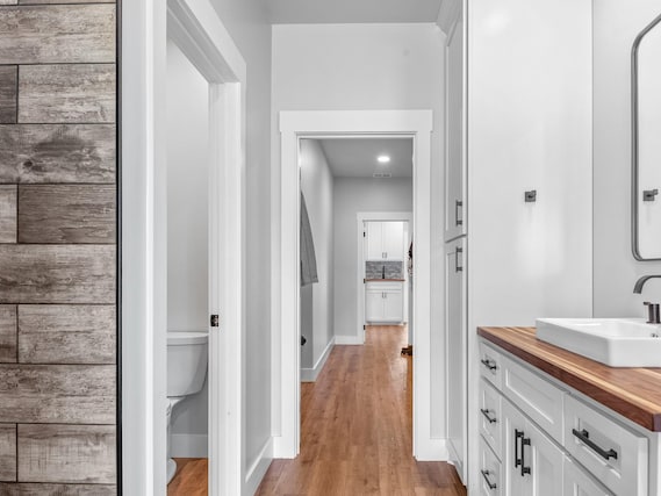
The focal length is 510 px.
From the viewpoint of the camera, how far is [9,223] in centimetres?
122

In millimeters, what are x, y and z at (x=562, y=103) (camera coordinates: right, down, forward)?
(988, -612, 2156)

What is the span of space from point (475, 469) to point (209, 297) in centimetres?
136

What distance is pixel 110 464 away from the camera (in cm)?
121

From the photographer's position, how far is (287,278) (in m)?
3.04

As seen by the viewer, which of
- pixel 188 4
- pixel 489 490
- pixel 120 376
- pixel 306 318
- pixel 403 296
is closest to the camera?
pixel 120 376

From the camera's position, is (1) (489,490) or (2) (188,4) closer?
(2) (188,4)

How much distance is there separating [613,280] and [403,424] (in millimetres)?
2040

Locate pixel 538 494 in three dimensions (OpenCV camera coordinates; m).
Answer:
(0.61, 0.72, 1.49)

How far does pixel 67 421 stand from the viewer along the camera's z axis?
1.21m

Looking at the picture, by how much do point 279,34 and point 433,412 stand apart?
240 centimetres

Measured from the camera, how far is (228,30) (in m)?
2.12

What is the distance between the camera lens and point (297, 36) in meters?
3.06

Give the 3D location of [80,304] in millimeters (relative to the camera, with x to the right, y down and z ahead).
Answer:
(-579, 132, 1209)

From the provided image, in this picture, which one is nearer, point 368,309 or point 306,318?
point 306,318

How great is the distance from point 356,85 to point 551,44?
1.18 meters

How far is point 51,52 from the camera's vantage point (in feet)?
4.00

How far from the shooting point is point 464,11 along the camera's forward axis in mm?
2250

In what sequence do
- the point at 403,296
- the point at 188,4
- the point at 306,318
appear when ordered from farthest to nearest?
1. the point at 403,296
2. the point at 306,318
3. the point at 188,4

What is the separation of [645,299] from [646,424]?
3.42 feet

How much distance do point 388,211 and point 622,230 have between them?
5686mm

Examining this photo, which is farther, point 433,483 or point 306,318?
point 306,318

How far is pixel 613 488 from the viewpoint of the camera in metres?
1.04
